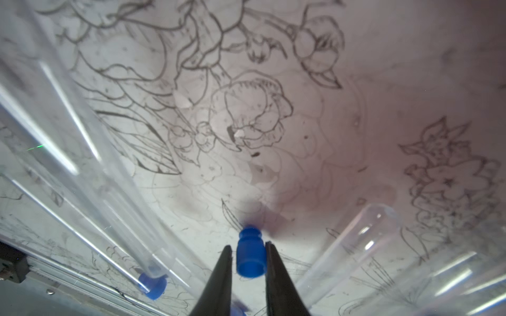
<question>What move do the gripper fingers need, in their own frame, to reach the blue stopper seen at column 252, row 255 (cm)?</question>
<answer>Right: 0.1 cm / up: 0.8 cm / back: 0.5 cm</answer>
